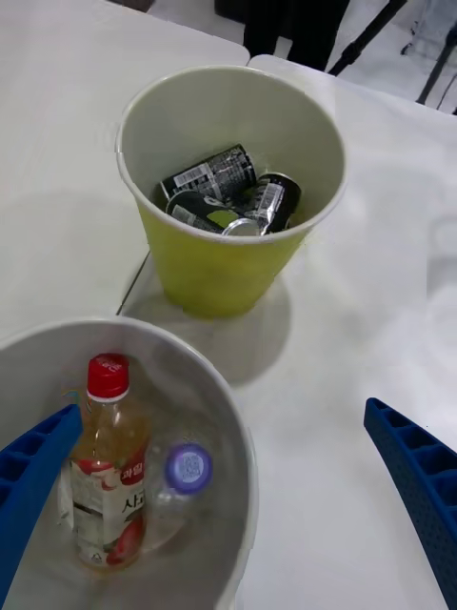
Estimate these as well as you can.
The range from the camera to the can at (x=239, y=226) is 13.0in.
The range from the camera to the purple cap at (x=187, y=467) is 9.4in.
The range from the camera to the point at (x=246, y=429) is 9.1in.
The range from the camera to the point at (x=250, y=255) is 12.3in.
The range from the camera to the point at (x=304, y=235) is 12.6in.
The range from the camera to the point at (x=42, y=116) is 24.2in.
